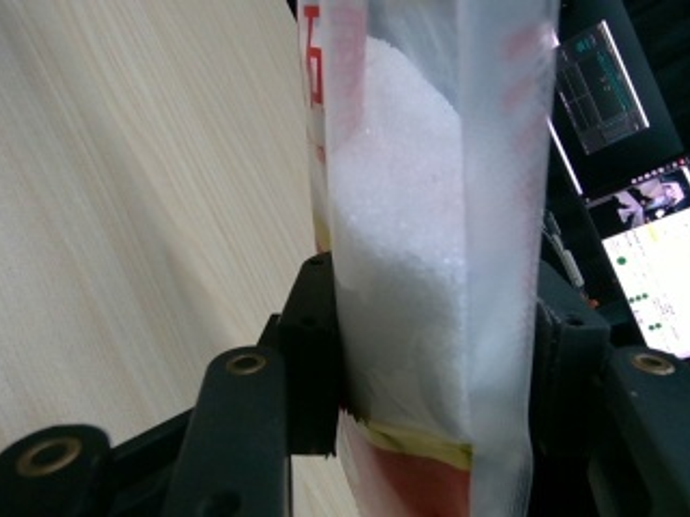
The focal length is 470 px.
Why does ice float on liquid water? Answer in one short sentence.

Ice is less dense than liquid water because water expands as it freezes.

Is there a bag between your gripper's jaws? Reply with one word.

Yes

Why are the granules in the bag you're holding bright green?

They aren't green; they're white.

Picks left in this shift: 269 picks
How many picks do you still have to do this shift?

269 picks

how far the lit screen near (678,268) from the pouch near (432,216)
Measure in centimetres. Roughly is fine.

~178 centimetres

Compute the depth of the lit screen near (678,268) in camera coordinates. Measure in centimetres. Roughly is fine.

~146 centimetres

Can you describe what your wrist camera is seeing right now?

My black gripper is holding a partly clear plastic bag with white granules inside and some red and yellow printing. Behind it is a pale surface with a wood-like grain, and on the right there are lit displays against a dark background.

